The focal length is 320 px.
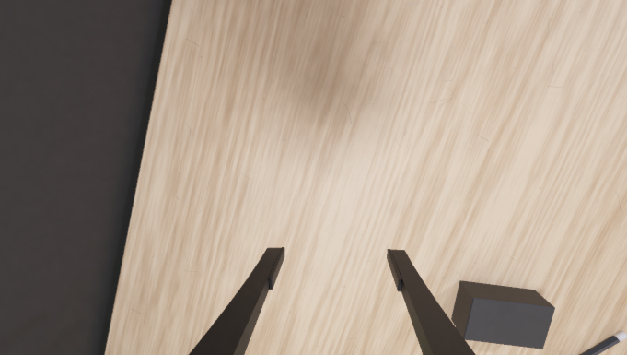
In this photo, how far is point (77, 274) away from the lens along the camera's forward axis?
39.9 centimetres

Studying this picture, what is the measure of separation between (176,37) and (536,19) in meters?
0.412

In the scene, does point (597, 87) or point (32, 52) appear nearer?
point (32, 52)

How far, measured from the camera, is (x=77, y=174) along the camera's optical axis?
0.352 meters

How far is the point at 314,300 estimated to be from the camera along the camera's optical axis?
1.433 feet

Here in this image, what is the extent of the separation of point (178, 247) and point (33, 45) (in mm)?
259

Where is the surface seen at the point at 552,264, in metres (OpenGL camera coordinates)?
(0.318, -0.115, -0.401)

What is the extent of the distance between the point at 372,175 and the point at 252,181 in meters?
0.150

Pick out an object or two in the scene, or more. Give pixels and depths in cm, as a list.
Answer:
- block (502, 314): 37.2 cm

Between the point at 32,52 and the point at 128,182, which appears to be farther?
the point at 128,182

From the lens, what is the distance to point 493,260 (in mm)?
407

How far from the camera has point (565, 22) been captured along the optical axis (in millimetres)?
354

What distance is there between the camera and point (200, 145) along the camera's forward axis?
413 mm

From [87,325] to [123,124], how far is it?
0.275 meters

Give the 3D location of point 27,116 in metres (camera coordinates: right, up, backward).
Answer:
(-0.226, 0.047, -0.280)

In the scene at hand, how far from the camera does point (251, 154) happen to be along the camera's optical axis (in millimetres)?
410

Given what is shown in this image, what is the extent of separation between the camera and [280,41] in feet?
1.262

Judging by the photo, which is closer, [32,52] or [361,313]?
[32,52]
